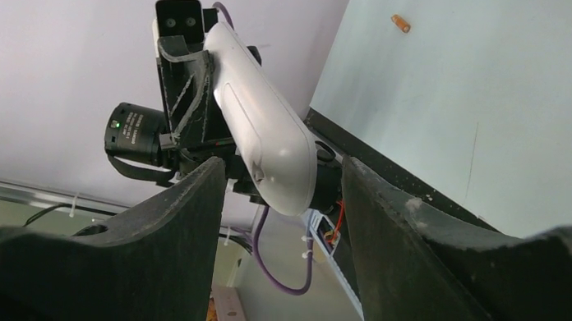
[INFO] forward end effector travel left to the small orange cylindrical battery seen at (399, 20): 330 mm
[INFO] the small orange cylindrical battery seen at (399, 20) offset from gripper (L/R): 154 mm to the right
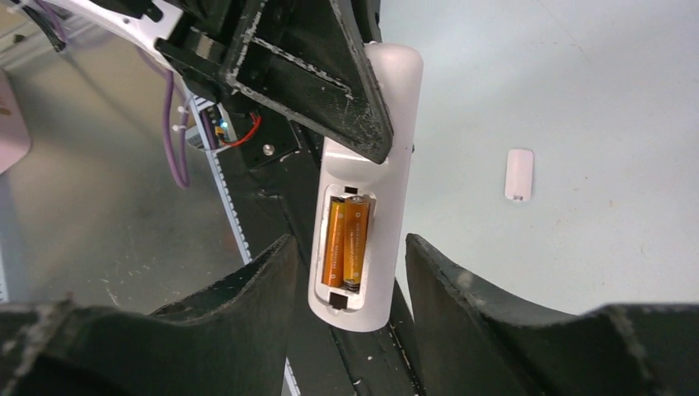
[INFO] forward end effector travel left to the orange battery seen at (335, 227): 18 mm
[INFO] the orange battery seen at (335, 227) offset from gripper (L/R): 8 mm to the left
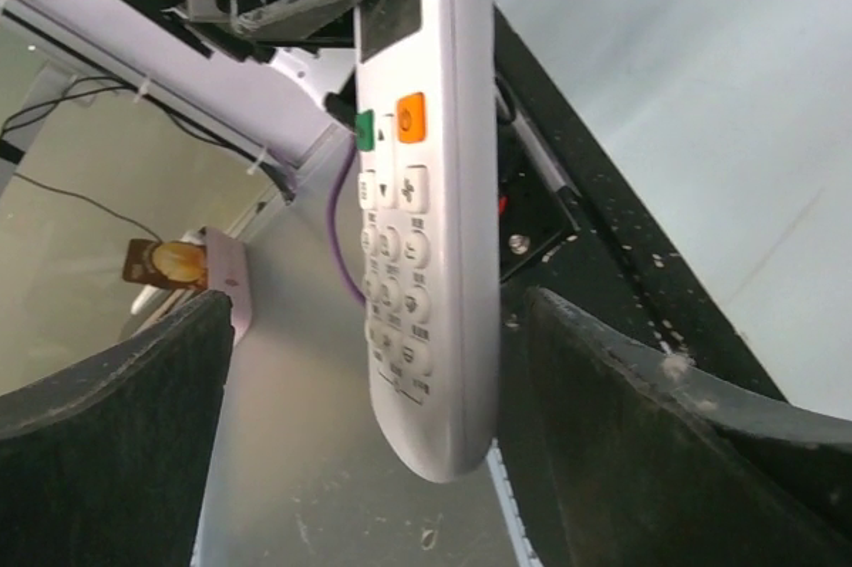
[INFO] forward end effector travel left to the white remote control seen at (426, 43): 20 mm
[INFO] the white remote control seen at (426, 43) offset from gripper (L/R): 9 mm to the right
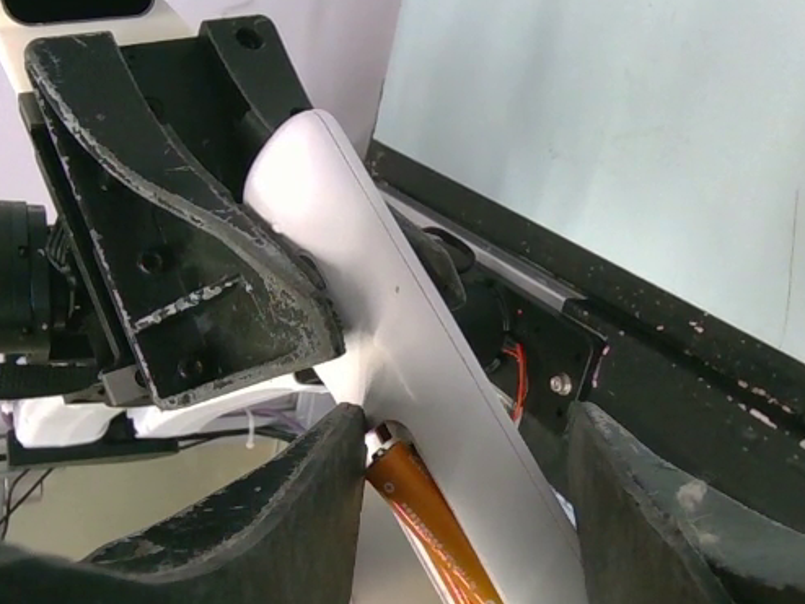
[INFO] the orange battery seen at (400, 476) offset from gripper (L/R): 14 mm to the left
